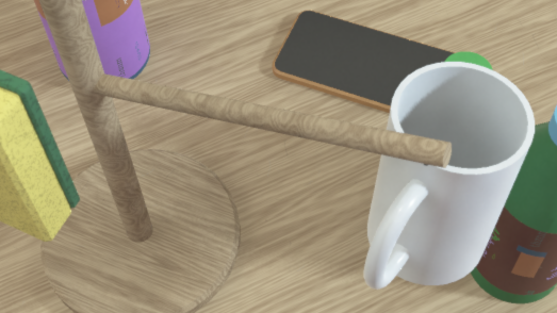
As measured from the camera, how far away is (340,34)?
690 millimetres

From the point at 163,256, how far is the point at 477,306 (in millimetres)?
215

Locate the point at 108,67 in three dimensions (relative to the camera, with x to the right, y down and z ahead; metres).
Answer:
(-0.129, -0.067, 0.648)

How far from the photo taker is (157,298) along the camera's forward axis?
0.56 metres

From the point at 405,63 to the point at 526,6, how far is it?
4.95 inches

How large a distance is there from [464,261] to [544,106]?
0.853ft

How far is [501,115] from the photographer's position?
16.37 inches

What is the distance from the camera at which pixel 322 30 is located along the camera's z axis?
0.69 meters

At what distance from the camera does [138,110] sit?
0.66 m

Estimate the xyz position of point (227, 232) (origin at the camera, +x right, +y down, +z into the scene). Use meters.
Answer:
(-0.035, 0.053, 0.590)

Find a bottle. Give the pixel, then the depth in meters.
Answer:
[551, 203], 0.468 meters

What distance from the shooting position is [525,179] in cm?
47.3

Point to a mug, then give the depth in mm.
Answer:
(447, 193), 384 mm

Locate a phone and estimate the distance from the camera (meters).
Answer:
(350,59), 0.677 meters

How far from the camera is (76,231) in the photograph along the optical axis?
1.945 feet

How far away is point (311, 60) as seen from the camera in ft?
2.22
